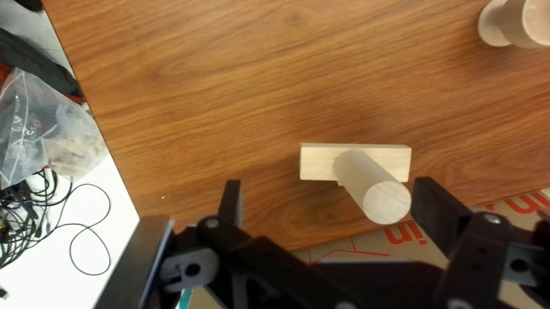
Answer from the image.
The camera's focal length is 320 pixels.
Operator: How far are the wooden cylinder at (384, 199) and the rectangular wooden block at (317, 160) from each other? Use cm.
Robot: Just about 7.3 centimeters.
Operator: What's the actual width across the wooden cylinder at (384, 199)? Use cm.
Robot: 3.0 centimeters
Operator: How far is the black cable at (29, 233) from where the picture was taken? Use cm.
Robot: About 115.8 centimeters.
